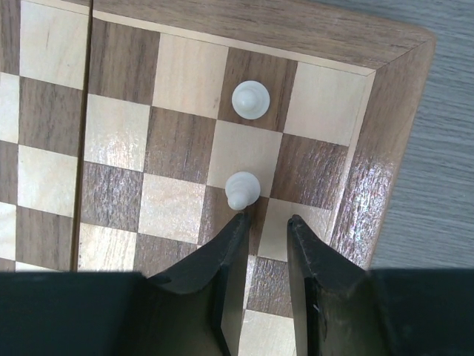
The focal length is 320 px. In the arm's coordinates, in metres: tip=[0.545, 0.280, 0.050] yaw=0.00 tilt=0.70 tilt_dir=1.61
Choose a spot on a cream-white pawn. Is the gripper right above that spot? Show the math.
Cream-white pawn: at (242, 189)
Spot straight below the gripper: (266, 218)
Offset right in the picture ≈ -0.010 m
Offset up in the picture ≈ 0.016 m
Picture right, in the arm's axes = (cos(yaw), sin(yaw)) = (cos(0.00), sin(0.00)) = (1.000, 0.000)
Picture up, in the arm's axes = (-sin(yaw), cos(yaw)) = (0.000, 1.000)
Move = offset right * picture right + offset up * picture up = -0.010 * (1.000, 0.000) + 0.016 * (0.000, 1.000) = (-0.010, 0.016) m
Target = tip + move = (0.545, 0.280) + (-0.010, 0.016) = (0.535, 0.296) m
Distance to move = sqrt((-0.010)^2 + 0.016^2) = 0.019 m
Lined up (within 0.02 m)? 0.019 < 0.02, so yes
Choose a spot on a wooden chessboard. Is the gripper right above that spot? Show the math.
Wooden chessboard: at (104, 151)
Spot straight below the gripper: (266, 218)
Offset right in the picture ≈ -0.074 m
Offset up in the picture ≈ 0.032 m
Picture right, in the arm's axes = (cos(yaw), sin(yaw)) = (cos(0.00), sin(0.00)) = (1.000, 0.000)
Picture up, in the arm's axes = (-sin(yaw), cos(yaw)) = (0.000, 1.000)
Move = offset right * picture right + offset up * picture up = -0.074 * (1.000, 0.000) + 0.032 * (0.000, 1.000) = (-0.074, 0.032) m
Target = tip + move = (0.545, 0.280) + (-0.074, 0.032) = (0.471, 0.312) m
Distance to move = sqrt((-0.074)^2 + 0.032^2) = 0.081 m
Lined up (within 0.02 m)? 0.081 >= 0.02, so no
